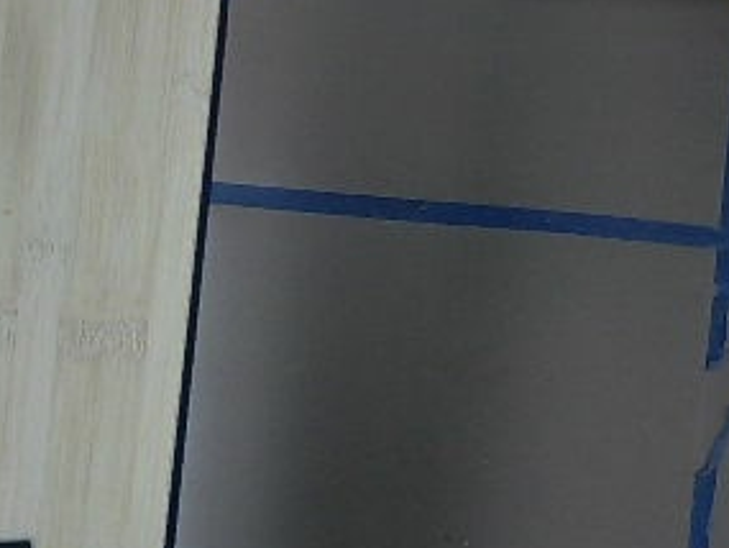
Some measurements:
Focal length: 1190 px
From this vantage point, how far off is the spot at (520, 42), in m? 0.532 m
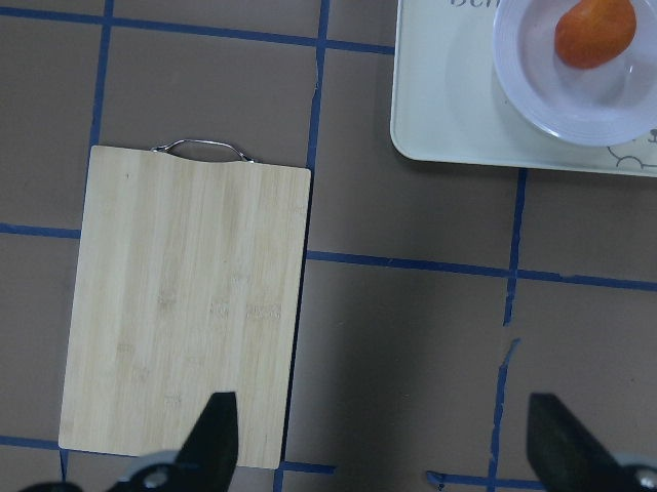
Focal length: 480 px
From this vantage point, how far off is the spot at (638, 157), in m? 0.541 m
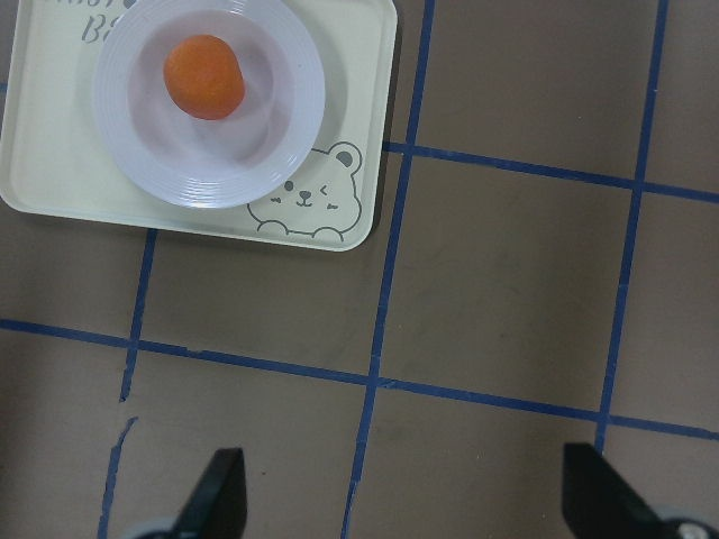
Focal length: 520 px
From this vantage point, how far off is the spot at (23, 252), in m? 0.528 m
